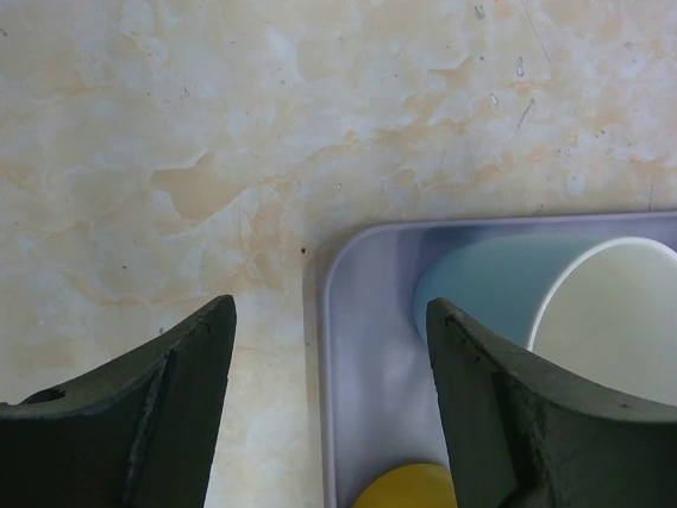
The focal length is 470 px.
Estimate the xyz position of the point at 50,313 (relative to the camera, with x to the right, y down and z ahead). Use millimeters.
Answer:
(-127, 26, 200)

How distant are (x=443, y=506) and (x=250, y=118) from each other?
0.654ft

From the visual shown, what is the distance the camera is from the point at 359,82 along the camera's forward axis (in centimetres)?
23.4

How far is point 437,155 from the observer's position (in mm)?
249

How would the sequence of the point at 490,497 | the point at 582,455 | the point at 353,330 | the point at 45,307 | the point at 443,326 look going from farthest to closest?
the point at 353,330 → the point at 45,307 → the point at 443,326 → the point at 490,497 → the point at 582,455

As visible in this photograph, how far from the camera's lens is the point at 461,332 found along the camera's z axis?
11.3 cm

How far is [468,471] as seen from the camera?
10.8cm

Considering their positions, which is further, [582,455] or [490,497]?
[490,497]

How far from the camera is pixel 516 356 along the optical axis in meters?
0.097

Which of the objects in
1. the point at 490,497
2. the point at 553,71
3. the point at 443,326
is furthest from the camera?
the point at 553,71

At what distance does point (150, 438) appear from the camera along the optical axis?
0.264 feet

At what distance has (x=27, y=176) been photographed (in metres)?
0.194

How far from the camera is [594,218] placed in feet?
0.878

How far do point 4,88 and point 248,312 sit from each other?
5.58 inches

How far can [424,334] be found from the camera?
243 millimetres

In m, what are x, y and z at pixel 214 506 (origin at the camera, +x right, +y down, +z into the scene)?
(-0.061, 0.125, 0.228)

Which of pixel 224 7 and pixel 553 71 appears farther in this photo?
pixel 553 71

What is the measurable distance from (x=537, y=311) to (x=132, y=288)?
0.169m

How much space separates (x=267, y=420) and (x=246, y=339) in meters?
0.043

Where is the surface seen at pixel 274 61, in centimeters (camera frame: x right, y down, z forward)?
(-3.1, -9.2, 22.1)

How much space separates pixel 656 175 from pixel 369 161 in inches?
7.61

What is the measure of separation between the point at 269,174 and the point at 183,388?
5.63 inches
